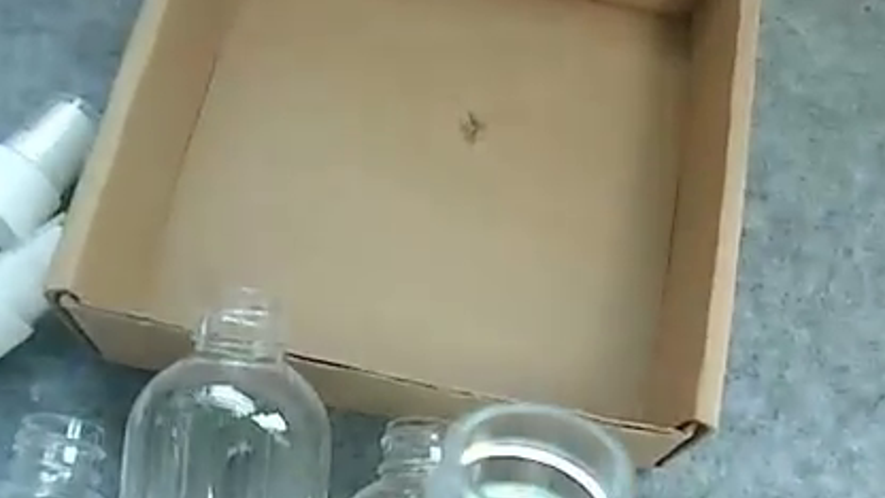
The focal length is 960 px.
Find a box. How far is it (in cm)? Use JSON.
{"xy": [458, 158], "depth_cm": 28.0}
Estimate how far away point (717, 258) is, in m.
0.235
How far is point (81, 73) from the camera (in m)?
0.274
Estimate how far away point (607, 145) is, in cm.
28.9
